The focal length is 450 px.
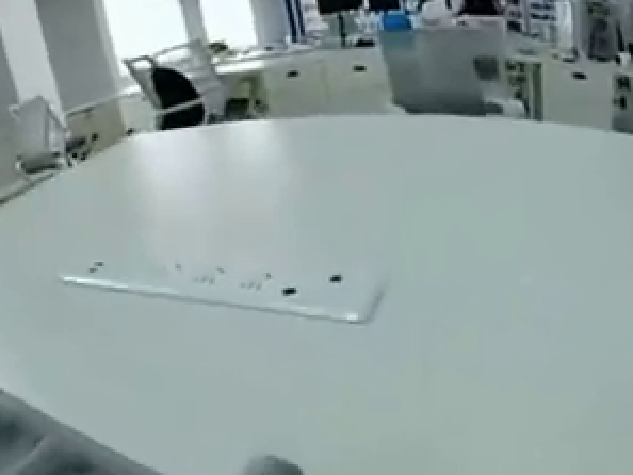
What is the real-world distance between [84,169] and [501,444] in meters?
0.873

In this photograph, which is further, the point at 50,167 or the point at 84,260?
the point at 50,167

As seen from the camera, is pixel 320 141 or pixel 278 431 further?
pixel 320 141

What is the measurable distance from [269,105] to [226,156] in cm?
220.4

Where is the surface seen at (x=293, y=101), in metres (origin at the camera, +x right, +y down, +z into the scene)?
(-0.122, -0.827, 2.647)

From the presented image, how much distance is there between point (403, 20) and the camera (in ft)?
9.625

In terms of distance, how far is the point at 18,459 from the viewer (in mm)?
181

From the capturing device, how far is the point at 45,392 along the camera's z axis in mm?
236

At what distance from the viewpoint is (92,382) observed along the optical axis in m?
0.242

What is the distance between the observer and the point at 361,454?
0.184m

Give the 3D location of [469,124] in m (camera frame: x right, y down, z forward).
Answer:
(0.258, -0.195, 0.715)

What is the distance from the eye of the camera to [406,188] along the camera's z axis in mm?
467

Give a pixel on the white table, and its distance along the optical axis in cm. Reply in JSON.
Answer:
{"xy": [572, 329], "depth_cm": 24.2}

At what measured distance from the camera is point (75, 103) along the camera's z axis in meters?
3.749

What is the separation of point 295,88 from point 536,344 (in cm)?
256.4

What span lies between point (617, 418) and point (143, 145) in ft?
3.065

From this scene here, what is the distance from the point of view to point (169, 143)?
0.861 metres

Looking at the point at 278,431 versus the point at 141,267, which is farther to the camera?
the point at 141,267
